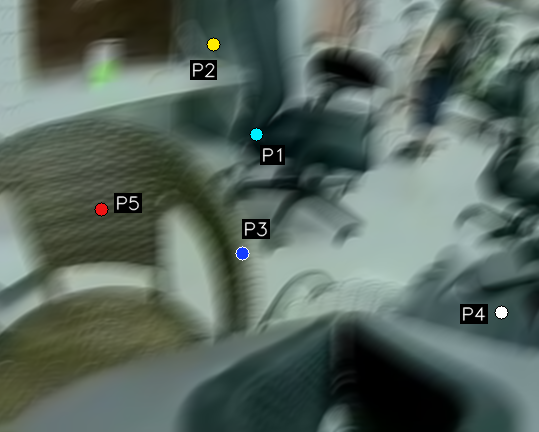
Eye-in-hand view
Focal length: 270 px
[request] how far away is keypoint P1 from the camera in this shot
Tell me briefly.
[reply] 42.7 in or so.
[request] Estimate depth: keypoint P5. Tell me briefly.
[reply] Looks like 18.7 in.
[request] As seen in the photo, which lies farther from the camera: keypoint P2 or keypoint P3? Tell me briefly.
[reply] It would be keypoint P2.
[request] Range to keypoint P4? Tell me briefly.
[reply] It's roughly 7.3 in from the lens.
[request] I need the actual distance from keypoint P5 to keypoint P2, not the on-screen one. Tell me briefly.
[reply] It comes to 51.3 in.
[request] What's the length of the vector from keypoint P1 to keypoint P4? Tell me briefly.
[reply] The distance is about 40.3 in.
